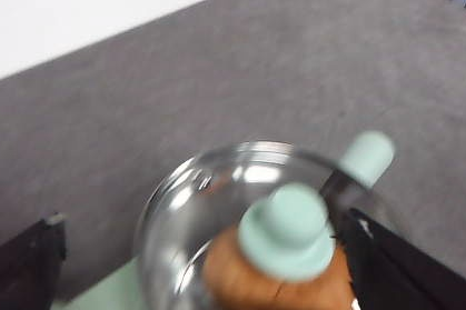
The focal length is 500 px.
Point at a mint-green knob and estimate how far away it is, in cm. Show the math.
Location: (286, 233)
Endpoints: (265, 199), (315, 275)
Span in the image = sqrt((315 - 265)^2 + (275 - 199)^2) = 91 px
Real span ≈ 4.4 cm
Distance = focal length * real span / span in the image = 500 * 4.4 / 91 = 24.2 cm
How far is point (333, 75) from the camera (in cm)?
64.0
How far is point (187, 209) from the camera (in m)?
0.311
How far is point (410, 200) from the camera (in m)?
0.500
